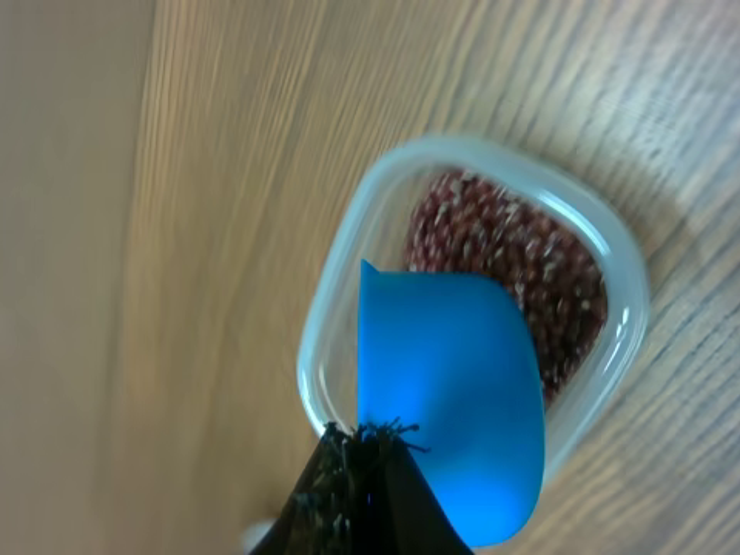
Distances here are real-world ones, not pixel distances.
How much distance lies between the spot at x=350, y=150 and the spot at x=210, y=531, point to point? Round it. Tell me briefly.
Roughly 40 cm in a straight line.
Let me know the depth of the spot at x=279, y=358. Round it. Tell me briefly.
Roughly 36 cm from the viewpoint.
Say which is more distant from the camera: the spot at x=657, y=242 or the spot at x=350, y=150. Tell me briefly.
I'd go with the spot at x=350, y=150.
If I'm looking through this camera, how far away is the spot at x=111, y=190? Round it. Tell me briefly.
44 cm or so.
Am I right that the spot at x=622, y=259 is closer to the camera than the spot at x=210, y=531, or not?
yes
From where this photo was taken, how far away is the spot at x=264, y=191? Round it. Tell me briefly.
It's 34 cm away.
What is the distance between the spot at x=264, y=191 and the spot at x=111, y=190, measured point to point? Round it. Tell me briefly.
About 18 cm apart.
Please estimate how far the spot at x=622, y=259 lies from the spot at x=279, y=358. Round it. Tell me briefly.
About 26 cm.
